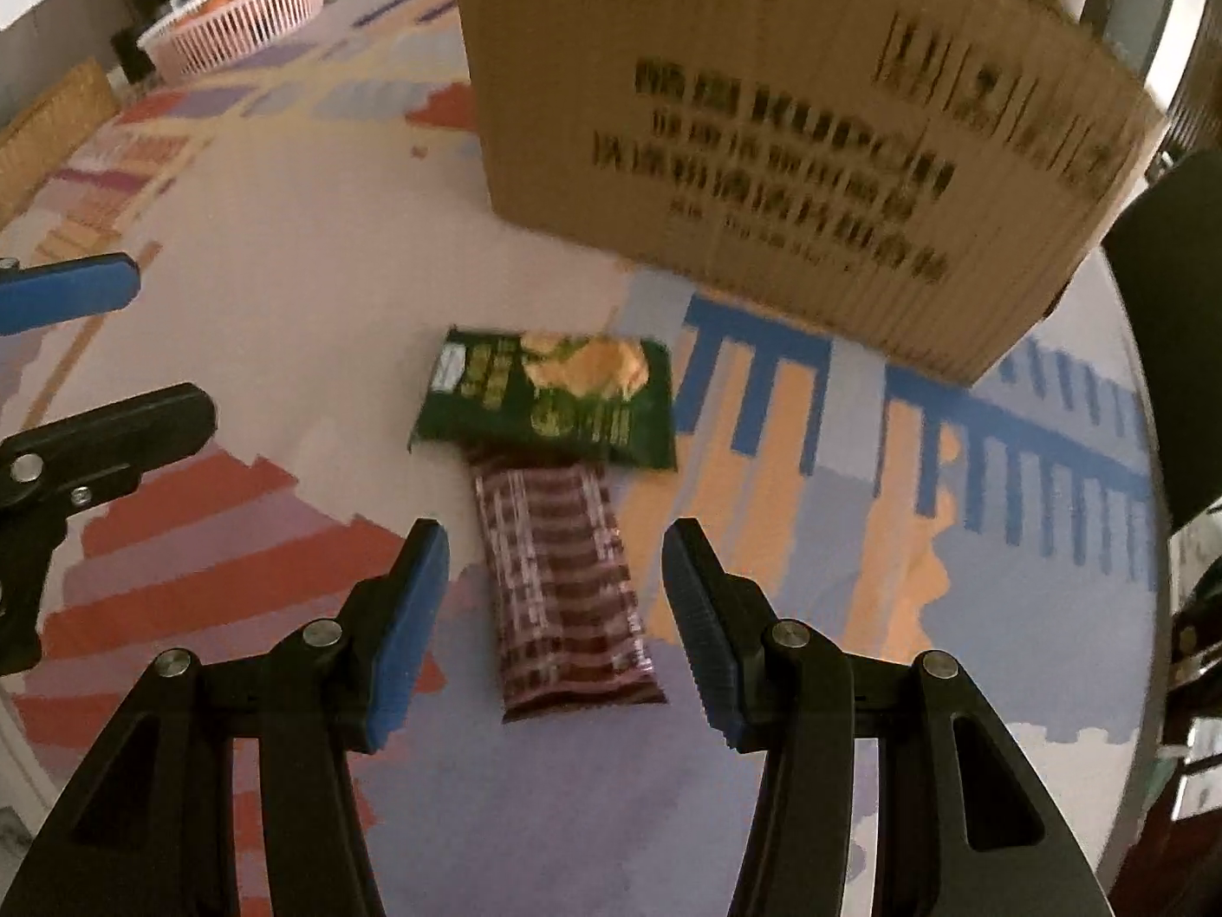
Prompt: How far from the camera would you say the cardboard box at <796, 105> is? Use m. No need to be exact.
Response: It's roughly 0.13 m from the lens.

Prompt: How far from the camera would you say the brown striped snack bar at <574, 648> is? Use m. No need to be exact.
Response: It's roughly 0.14 m from the lens.

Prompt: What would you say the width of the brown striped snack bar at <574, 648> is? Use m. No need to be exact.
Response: The brown striped snack bar at <574, 648>: about 0.04 m.

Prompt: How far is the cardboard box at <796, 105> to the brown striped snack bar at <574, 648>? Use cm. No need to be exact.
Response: Roughly 17 cm.

